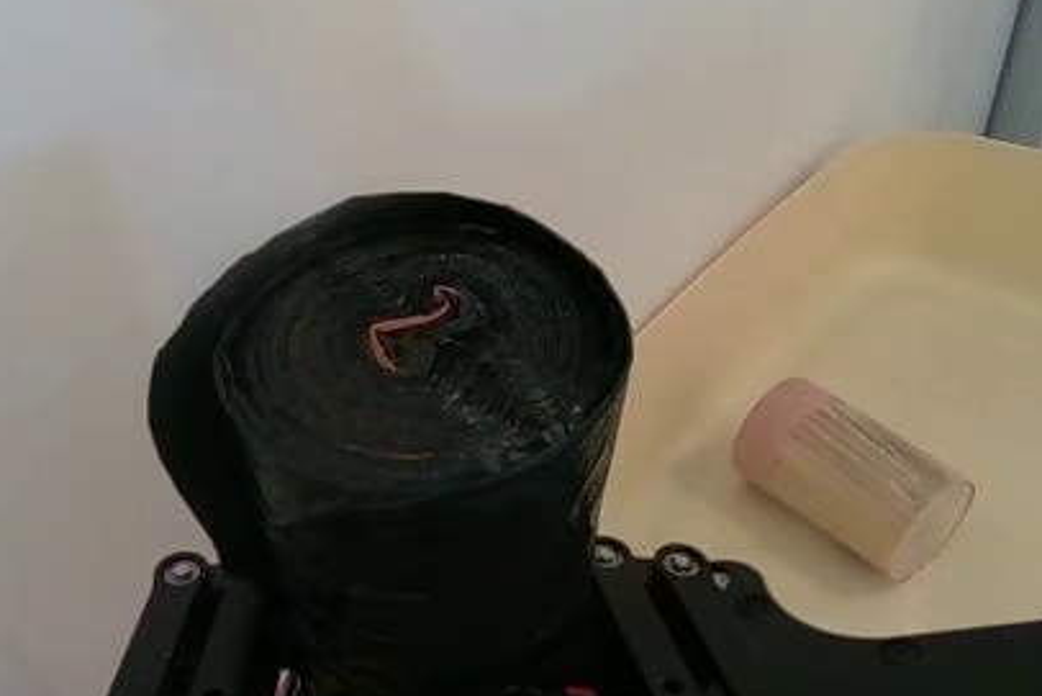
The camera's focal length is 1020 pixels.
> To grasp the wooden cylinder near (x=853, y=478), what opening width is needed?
49 millimeters.
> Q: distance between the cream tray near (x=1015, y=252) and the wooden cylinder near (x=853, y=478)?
218 millimeters.
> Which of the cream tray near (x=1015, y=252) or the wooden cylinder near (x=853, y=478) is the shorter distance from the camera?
The wooden cylinder.
